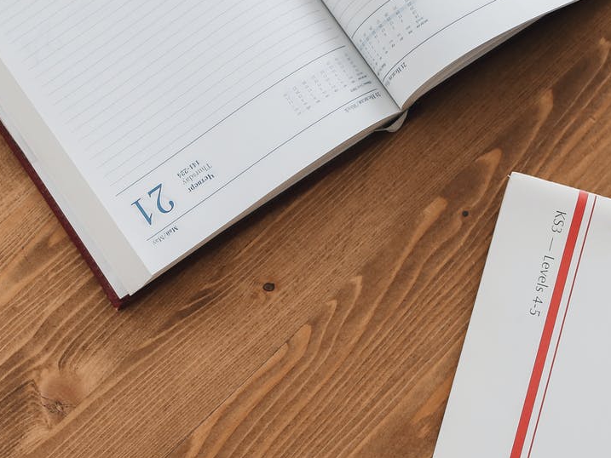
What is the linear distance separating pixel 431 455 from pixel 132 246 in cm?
21

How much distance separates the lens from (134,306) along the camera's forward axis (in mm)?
588

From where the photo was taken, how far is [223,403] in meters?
0.58

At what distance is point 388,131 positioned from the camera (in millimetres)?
602

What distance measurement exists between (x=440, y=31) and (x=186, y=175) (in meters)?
0.16

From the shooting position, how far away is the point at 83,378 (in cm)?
58

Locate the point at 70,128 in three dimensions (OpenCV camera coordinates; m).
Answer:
(-0.14, -0.06, 0.57)

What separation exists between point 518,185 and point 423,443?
0.53 ft

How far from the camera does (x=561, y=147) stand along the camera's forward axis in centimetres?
60

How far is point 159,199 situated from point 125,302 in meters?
0.07

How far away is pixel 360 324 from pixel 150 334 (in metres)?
0.12

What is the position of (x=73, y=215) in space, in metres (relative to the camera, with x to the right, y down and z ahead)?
(-0.14, -0.01, 0.58)

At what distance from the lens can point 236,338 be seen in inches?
23.1

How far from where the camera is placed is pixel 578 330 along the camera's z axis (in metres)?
0.58

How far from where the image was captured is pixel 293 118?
561 mm

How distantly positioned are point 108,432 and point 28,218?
14 cm

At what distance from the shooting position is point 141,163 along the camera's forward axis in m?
0.57

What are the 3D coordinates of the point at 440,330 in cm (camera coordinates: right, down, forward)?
(8, 6, 59)
